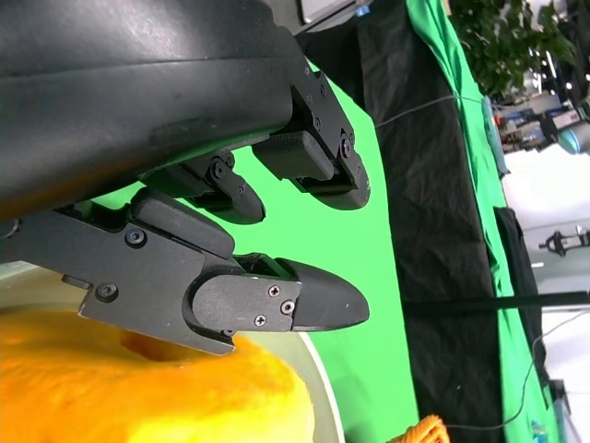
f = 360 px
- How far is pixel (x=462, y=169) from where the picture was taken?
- 74.4 centimeters
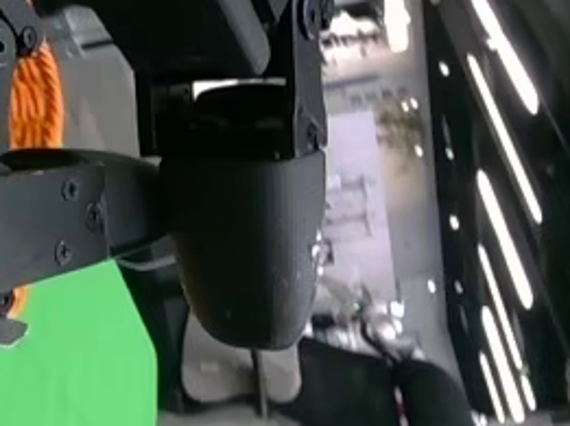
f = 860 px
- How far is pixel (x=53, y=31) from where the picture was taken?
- 101.4 centimeters
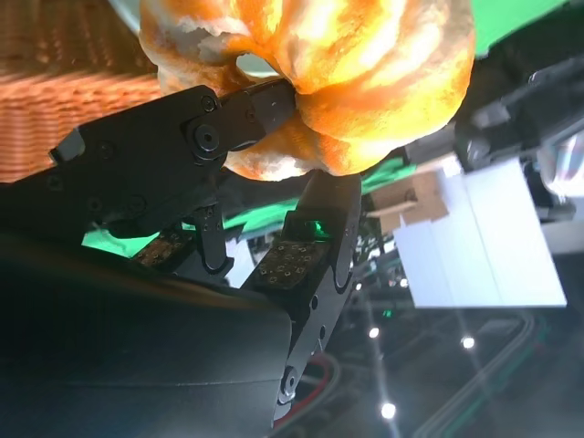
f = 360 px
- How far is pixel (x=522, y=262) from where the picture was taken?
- 201.5 centimeters
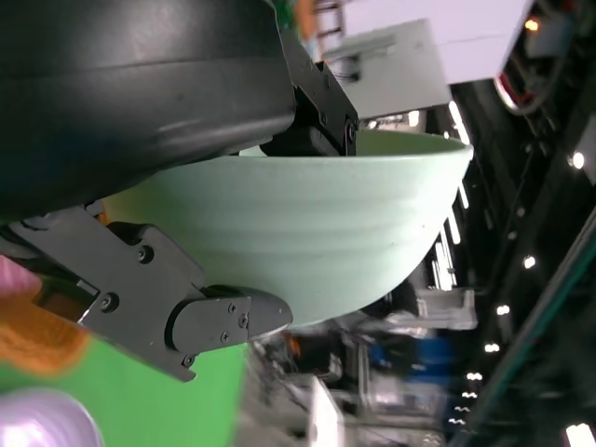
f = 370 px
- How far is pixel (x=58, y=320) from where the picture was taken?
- 27.1 centimeters
